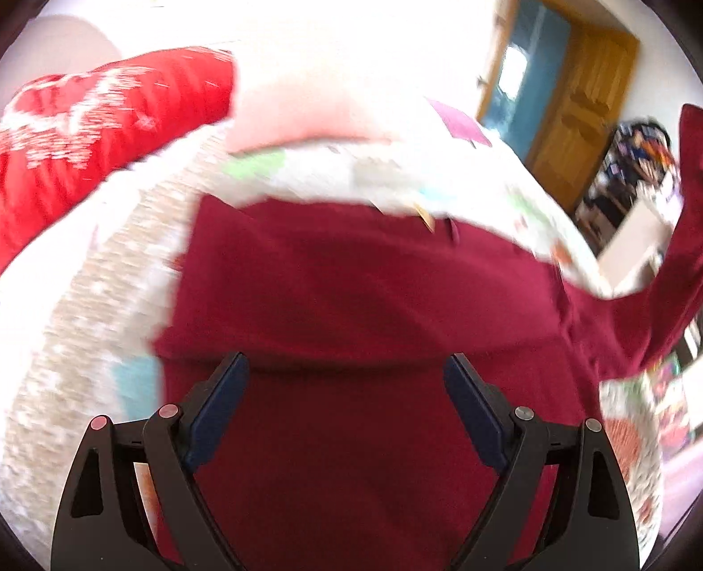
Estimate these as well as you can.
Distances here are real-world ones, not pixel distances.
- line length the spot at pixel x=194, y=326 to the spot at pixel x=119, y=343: 3 inches
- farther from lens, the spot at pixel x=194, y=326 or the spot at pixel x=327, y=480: The spot at pixel x=194, y=326
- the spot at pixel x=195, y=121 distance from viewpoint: 16 inches
